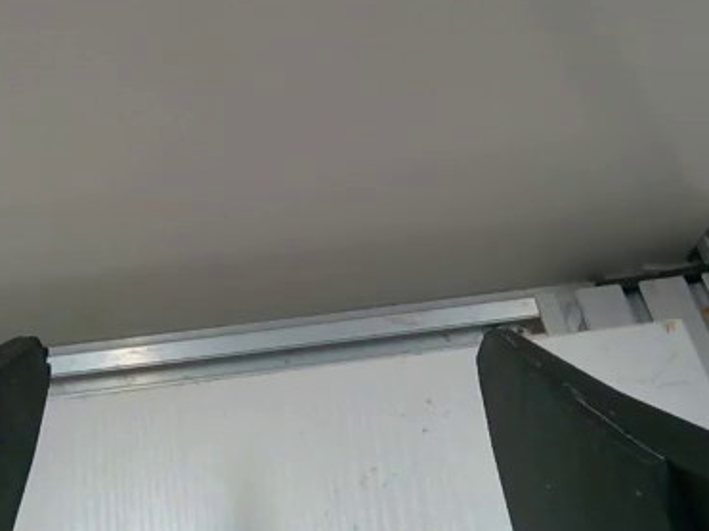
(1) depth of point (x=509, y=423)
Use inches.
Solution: I'd say 5.3 in.
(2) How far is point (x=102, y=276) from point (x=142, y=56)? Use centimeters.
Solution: Around 12.8 cm.
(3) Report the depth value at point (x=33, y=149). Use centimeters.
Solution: Around 26.1 cm.
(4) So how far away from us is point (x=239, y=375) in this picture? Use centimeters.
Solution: I'd say 32.7 cm.
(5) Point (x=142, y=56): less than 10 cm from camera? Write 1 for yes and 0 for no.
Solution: 0
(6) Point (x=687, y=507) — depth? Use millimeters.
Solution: That's 76 mm.
